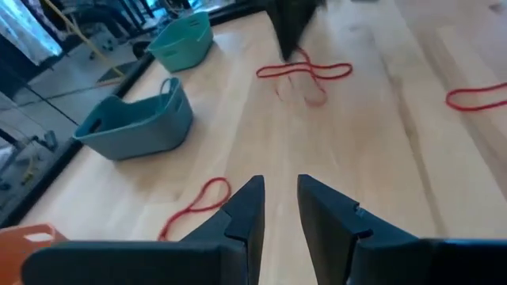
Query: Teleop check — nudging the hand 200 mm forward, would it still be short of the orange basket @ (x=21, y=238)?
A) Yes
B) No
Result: B
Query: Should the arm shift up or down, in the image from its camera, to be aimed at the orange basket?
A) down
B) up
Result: A
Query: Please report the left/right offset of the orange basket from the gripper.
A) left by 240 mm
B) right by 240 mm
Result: A
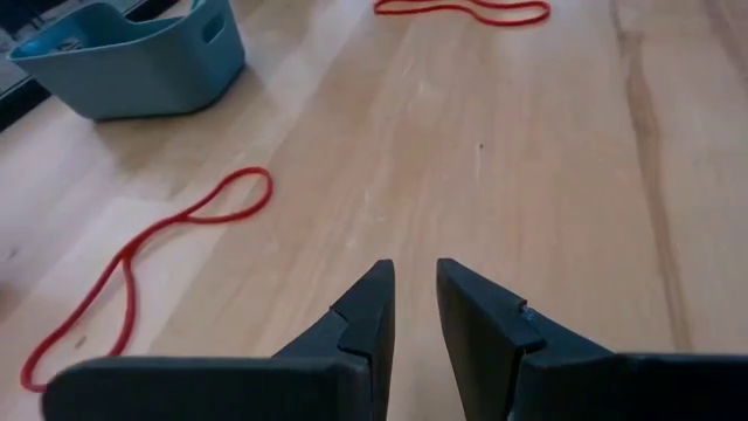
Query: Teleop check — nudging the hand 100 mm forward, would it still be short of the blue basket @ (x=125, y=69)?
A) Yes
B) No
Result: A
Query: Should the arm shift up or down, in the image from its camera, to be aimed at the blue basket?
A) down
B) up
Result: B
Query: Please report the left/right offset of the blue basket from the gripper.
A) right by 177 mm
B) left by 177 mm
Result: B
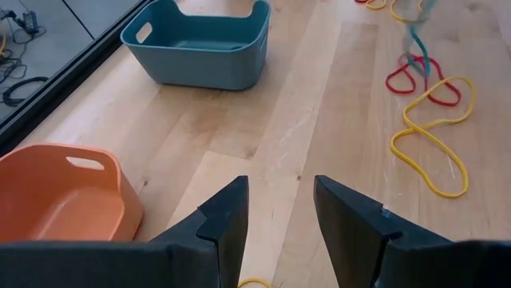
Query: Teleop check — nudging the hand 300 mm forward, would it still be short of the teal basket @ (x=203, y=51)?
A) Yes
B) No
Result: B
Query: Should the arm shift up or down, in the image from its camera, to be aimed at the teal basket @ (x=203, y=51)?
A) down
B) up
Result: B
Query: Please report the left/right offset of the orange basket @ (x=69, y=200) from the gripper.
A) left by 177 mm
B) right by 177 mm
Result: A
